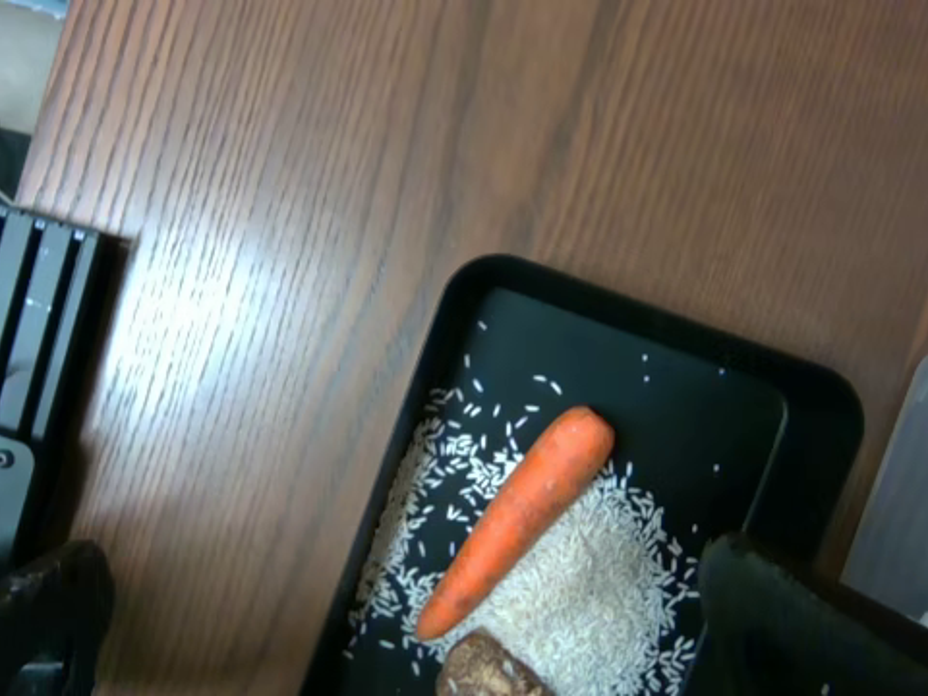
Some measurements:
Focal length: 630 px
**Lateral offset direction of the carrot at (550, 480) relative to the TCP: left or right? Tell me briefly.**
Right, judging by the image.

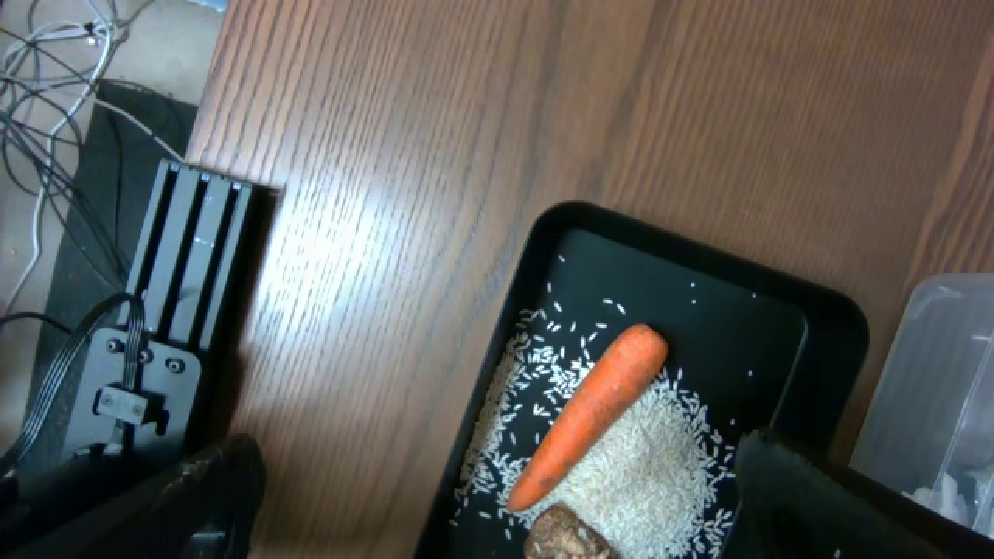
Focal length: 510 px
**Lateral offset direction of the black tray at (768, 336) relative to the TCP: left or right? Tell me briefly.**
Right, judging by the image.

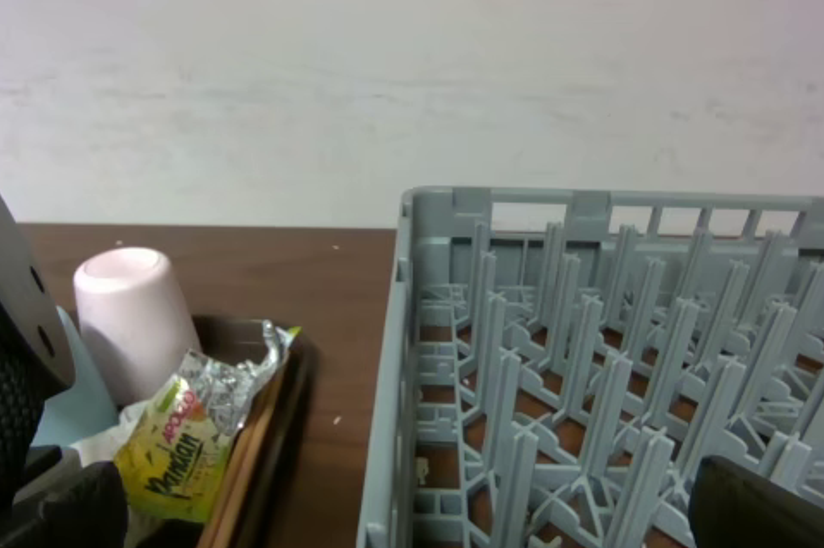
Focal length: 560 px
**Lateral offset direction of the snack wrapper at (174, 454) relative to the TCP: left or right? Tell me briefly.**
Left, judging by the image.

